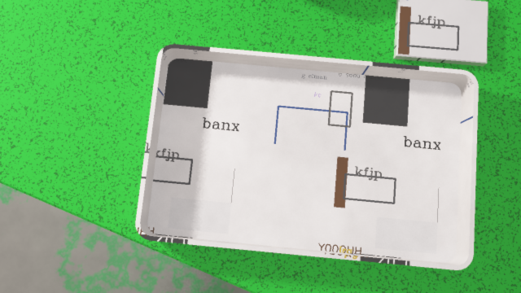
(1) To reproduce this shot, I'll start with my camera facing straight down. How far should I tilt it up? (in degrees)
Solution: around 9°
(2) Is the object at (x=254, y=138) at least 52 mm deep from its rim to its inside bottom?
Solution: no
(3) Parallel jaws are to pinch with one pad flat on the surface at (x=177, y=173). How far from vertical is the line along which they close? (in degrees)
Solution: around 0°
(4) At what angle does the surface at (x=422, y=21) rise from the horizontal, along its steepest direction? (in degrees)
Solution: around 0°
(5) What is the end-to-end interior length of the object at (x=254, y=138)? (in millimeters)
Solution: around 260 mm
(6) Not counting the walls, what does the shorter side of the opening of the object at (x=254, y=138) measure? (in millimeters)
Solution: around 155 mm
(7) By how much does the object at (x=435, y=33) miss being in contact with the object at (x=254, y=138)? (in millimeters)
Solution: around 15 mm
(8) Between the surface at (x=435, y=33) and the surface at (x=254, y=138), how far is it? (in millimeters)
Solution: around 184 mm
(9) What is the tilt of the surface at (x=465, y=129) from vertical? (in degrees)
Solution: around 0°
